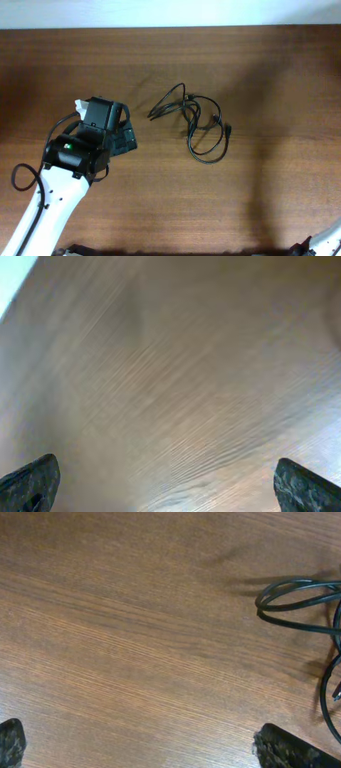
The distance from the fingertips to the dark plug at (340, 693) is 0.29 m.
